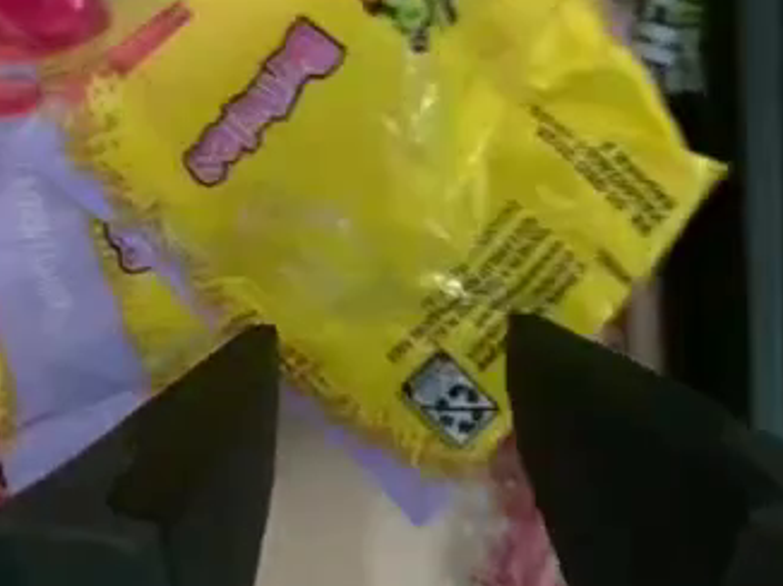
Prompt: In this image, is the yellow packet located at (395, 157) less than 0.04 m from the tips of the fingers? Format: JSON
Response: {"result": true}

